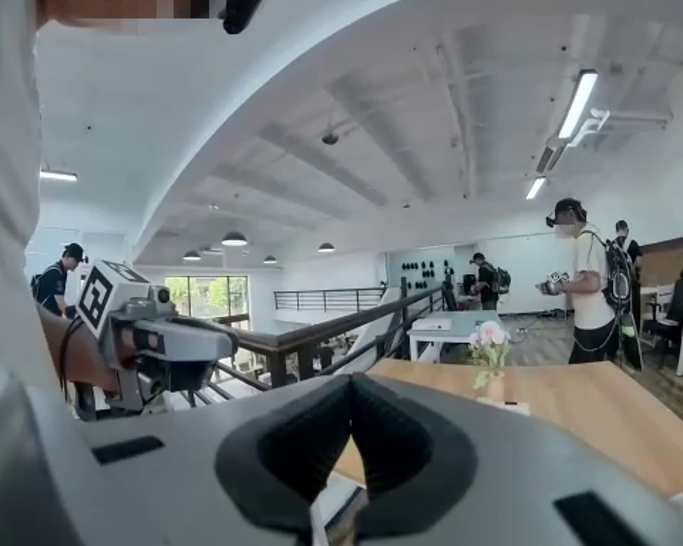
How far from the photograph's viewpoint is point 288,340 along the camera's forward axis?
0.829 meters

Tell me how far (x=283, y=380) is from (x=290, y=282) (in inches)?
271.73

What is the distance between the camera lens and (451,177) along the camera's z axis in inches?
178.41

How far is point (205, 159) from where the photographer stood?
132.8 centimetres

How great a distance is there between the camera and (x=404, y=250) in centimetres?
651.4

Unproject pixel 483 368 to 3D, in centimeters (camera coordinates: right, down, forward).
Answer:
(67.7, 46.8, 86.3)

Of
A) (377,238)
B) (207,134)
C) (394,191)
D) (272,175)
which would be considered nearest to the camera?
(207,134)

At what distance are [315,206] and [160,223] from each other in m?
4.053

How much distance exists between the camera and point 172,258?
5.712m

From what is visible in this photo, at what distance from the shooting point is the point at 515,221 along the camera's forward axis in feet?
15.460

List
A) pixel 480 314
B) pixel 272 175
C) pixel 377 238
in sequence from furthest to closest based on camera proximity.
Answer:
pixel 377 238 > pixel 272 175 > pixel 480 314

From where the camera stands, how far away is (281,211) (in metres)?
6.178

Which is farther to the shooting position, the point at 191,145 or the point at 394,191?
the point at 394,191

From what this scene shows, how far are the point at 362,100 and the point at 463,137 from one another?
1.698 metres

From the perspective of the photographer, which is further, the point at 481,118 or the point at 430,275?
the point at 430,275

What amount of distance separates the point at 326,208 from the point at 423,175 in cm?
291.6

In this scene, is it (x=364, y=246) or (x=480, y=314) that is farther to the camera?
(x=364, y=246)

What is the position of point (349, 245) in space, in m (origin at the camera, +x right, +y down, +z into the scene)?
(0.256, -0.922, 7.038)

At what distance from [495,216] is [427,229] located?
6.627 ft

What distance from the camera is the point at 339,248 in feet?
23.534

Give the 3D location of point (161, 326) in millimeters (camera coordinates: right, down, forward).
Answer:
(-173, 51, 170)

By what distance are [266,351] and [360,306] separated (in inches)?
237.87

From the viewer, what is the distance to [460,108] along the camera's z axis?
7.184 feet
